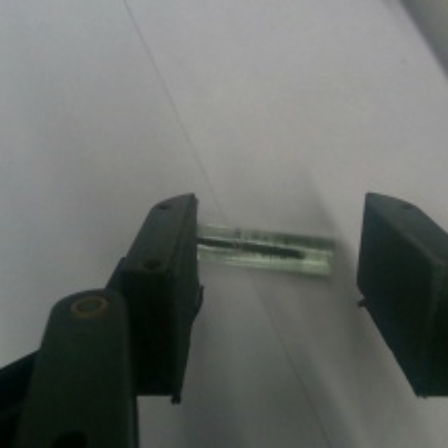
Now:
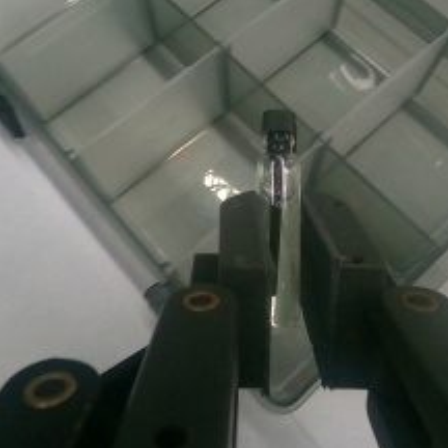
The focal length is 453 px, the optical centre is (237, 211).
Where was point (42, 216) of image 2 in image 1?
[413, 95]
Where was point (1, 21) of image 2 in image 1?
out of view
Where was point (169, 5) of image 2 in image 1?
out of view
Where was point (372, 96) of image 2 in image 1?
out of view
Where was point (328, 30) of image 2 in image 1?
out of view
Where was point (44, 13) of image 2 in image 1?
out of view
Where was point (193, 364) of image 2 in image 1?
on the gripper
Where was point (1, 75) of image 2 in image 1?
out of view
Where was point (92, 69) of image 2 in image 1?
out of view
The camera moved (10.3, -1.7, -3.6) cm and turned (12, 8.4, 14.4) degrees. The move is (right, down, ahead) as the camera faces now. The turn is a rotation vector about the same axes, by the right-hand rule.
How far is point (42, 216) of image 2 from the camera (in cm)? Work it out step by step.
In image 1: (413, 95)
Lens distortion: small
Without the rotation = (413, 95) rotated by (-12, -8.4, -14.4) degrees = (316, 165)
Shift in x = 316 − 42 = 274 px
Pixels from centre = 316 − 237 = 79 px
Depth = (focal length × move right − pixels from centre × move ahead) / shift = (453 × 10.3 − 79 × (-3.6)) / 274 = (4665.9 − (-284.4)) / 274 = 4950.3 / 274 = 18.1 cm
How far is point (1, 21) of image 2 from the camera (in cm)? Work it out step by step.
In image 1: out of view, so can't triangulate
Estimated depth ≈ 18.4 cm
